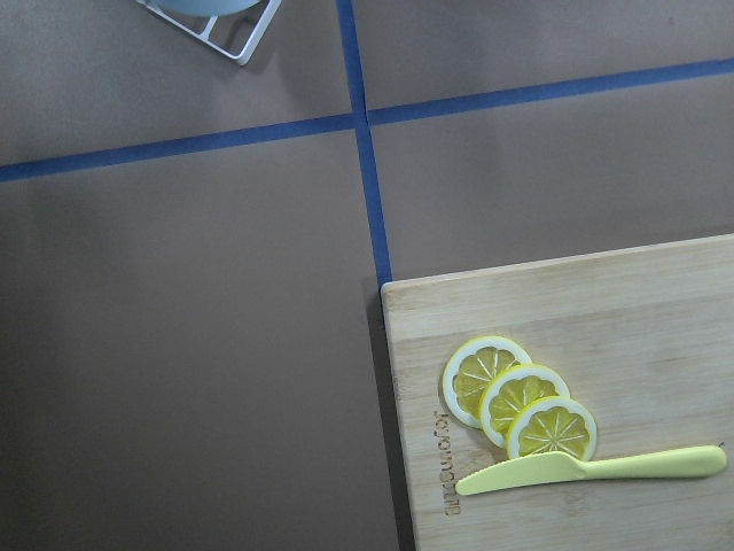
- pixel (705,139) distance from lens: 35.0 centimeters
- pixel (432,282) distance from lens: 33.8 centimeters
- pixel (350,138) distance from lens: 34.7 centimeters
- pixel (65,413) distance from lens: 35.5 centimeters
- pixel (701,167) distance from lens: 35.1 centimeters
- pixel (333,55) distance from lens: 34.4 centimeters
